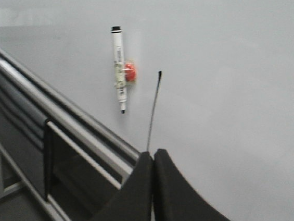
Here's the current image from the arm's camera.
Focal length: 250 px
The whiteboard located at (236, 59) sits 11.4 inches from the camera.
distance from the whiteboard located at (236, 59) to the point at (289, 197) is roughly 6.7 inches
The point at (247, 122) is at a depth of 11.8 inches.
The image puts the point at (239, 181) at a depth of 13.0 inches.
